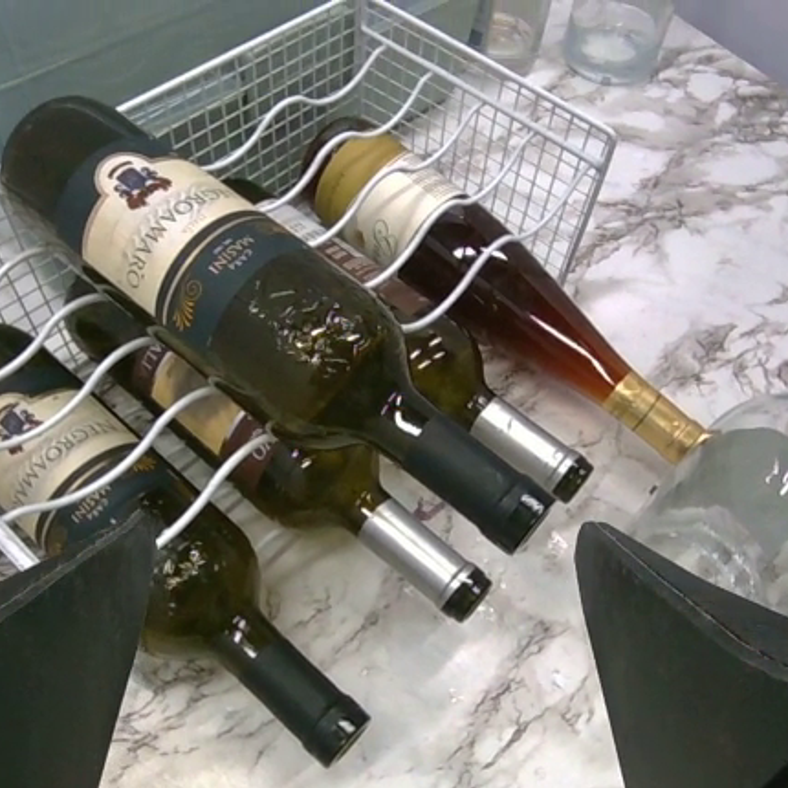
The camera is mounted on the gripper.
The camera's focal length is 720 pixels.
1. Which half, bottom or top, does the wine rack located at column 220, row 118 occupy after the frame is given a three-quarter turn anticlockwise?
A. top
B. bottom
A.
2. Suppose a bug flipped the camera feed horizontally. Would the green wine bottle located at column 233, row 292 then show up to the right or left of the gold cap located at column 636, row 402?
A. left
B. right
B.
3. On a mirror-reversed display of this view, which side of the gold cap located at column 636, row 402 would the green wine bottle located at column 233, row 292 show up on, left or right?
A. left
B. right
B.
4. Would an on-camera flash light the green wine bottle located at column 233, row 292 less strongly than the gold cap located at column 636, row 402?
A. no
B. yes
A.
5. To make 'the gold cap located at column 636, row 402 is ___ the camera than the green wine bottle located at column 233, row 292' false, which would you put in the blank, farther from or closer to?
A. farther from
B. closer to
B.
